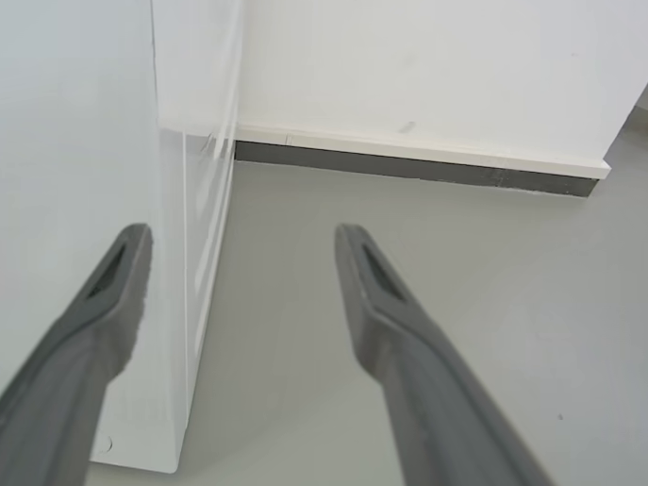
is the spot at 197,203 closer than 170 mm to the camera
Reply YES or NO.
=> NO
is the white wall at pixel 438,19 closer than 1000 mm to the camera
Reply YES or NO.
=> YES
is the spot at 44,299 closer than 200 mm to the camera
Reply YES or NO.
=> NO
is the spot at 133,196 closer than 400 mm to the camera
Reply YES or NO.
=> YES
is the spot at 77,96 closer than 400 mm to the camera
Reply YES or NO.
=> YES
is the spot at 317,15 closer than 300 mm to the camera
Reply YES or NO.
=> NO
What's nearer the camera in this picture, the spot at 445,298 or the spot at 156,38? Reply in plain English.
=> I'd say the spot at 156,38.
